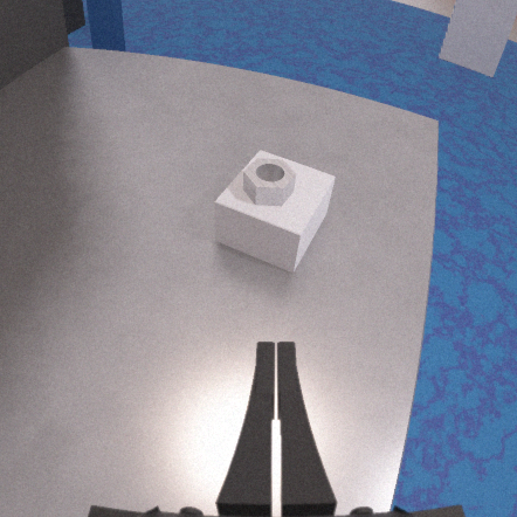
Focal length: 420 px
What's the left-right separation from the fingertips to the nut in centimeters? Number only. Count right as positive. Answer: -0.5
Relative to the gripper's current aim, how far over and up or down is the spot at [41, 413] in centimeters? Number only. Positive means right and down. Answer: -17.7, 12.6
What's the distance between the gripper's fingertips and the box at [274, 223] in centimeters? Number only. Answer: 20.1
